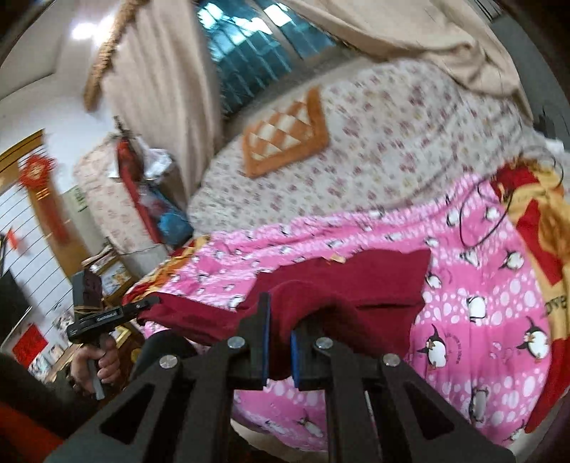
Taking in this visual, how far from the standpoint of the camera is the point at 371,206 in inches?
23.82

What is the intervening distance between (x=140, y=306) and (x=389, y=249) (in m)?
0.523

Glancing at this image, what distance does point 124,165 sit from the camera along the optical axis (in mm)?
1227

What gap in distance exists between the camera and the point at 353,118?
0.606m

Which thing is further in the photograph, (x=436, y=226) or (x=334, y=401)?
(x=436, y=226)

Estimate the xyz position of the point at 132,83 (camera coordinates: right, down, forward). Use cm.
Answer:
(-116.6, -130.7, 111.6)

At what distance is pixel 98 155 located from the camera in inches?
52.72

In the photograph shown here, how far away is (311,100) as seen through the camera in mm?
672

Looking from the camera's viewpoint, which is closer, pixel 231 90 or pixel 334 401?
pixel 334 401

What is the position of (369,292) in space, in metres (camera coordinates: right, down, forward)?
(0.147, 0.077, 0.310)

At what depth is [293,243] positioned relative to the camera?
77.9cm

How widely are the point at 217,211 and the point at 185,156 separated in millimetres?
430

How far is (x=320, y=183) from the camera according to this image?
2.441 ft

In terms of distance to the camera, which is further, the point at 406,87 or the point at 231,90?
the point at 231,90

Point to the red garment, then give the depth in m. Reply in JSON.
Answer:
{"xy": [356, 285], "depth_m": 0.349}

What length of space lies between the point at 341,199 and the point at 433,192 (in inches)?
11.83

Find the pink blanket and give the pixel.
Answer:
(481, 285)

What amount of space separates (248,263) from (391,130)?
68.4 centimetres

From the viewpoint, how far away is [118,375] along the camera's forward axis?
0.241 m
